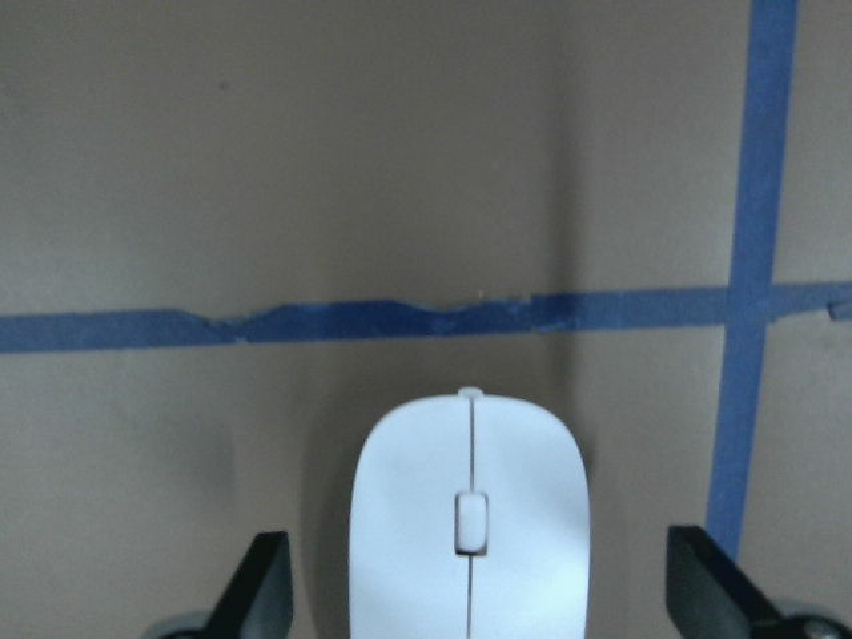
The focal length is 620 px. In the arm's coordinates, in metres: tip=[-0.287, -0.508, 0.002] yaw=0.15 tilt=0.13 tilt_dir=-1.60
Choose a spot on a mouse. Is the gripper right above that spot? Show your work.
Mouse: pixel (471, 535)
Spot straight below the gripper: (474, 542)
Offset right in the picture ≈ -0.001 m
Offset up in the picture ≈ 0.012 m
Picture right, in the arm's axes = (cos(yaw), sin(yaw)) = (cos(0.15), sin(0.15)) = (0.989, 0.149)
Picture up, in the arm's axes = (-sin(yaw), cos(yaw)) = (-0.149, 0.989)
Move = offset right · picture right + offset up · picture up = -0.001 · (0.989, 0.149) + 0.012 · (-0.149, 0.989) = (-0.003, 0.012) m
Target = tip + move = (-0.287, -0.508) + (-0.003, 0.012) = (-0.290, -0.496) m
Length of the move = √((-0.003)² + 0.012²) = 0.012 m
Lined up (within 0.02 m)? 0.012 < 0.02, so yes
